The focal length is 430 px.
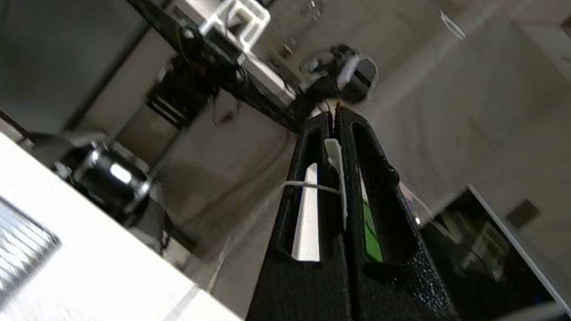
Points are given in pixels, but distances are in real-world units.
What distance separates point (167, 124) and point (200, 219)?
51.2 centimetres

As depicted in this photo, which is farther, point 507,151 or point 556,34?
point 507,151

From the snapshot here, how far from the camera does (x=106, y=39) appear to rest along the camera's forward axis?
152.8cm

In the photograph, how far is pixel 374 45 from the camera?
1948 millimetres

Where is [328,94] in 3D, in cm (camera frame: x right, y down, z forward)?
(12.7, -19.0, 124.9)

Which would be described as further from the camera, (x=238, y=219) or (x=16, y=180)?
(x=238, y=219)

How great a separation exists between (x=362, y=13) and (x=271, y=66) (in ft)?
1.769

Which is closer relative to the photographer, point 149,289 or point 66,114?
point 149,289

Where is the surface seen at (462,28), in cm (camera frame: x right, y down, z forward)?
(63.2, -46.9, 149.6)

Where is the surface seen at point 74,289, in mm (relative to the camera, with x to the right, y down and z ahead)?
(-196, 120, 413)

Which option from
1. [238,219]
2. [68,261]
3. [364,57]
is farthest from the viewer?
[238,219]

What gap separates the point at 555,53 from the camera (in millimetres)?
1324

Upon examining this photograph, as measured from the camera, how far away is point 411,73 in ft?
5.253

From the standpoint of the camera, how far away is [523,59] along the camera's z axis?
4.665 feet

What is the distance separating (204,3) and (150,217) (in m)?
0.811

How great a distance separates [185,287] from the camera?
1.680ft

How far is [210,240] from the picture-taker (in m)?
1.567

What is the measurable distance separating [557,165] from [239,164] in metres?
1.082

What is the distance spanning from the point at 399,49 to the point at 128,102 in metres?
1.193

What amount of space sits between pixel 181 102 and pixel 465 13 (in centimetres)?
110.0

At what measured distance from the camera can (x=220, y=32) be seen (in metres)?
1.231

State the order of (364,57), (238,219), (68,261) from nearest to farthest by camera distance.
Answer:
(68,261), (364,57), (238,219)

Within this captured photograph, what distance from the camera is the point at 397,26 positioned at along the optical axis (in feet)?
6.266
